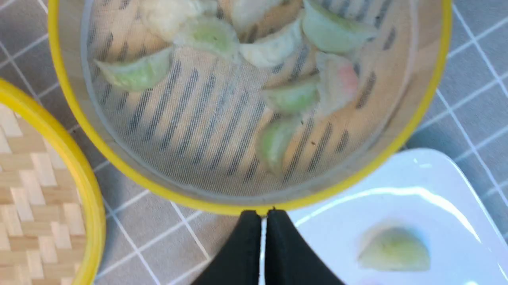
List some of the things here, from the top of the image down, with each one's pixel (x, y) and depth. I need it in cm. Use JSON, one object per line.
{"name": "green fruit wedge", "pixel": [329, 32], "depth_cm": 25.7}
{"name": "green fruit wedge", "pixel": [146, 72], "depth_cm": 24.8}
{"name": "green fruit wedge", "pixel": [300, 97], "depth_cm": 25.7}
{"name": "woven bamboo basket", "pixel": [188, 139], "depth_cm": 26.9}
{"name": "green fruit wedge", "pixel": [273, 142], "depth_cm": 27.0}
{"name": "white plate", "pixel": [423, 190], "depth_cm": 29.2}
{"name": "woven bamboo basket", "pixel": [52, 227], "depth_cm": 28.2}
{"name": "green fruit wedge", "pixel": [395, 249], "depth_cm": 28.0}

